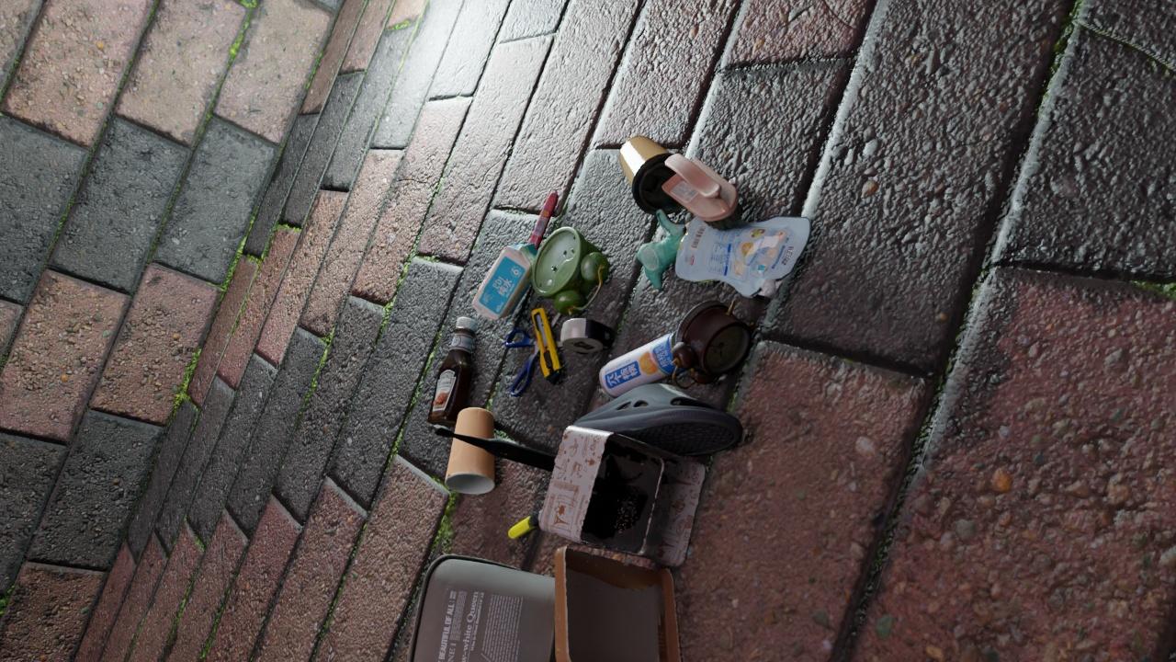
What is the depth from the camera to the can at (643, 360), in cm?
112.0
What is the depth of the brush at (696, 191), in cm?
109.7
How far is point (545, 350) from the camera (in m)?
1.317
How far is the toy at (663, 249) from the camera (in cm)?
118.0
